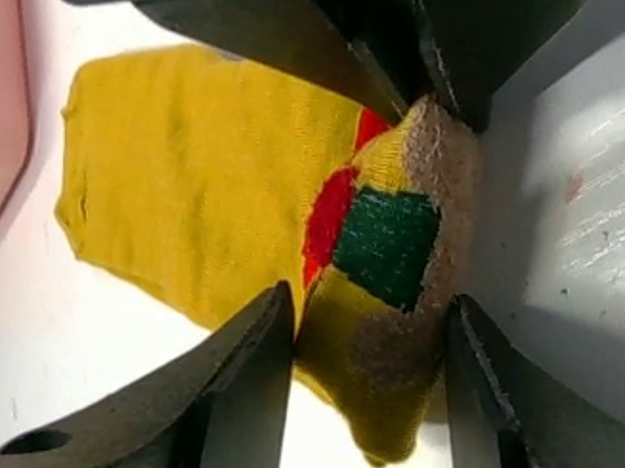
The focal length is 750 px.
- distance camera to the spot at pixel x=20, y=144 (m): 0.415
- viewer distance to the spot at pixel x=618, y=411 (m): 0.123
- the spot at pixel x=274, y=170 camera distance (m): 0.198
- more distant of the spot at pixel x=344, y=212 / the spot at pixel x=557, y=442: spot at pixel x=344, y=212
